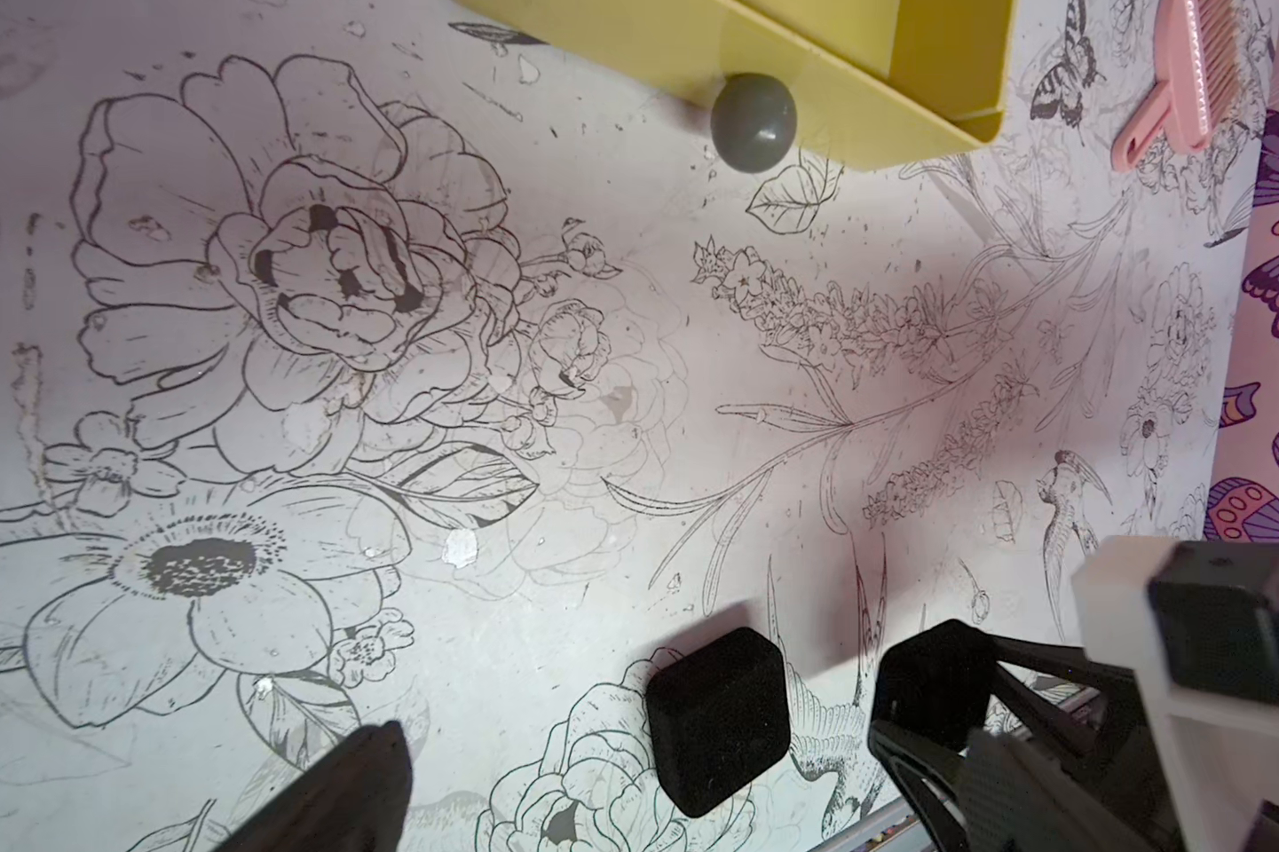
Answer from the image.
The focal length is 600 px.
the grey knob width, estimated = 2.7 centimetres.
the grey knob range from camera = 18.6 centimetres.
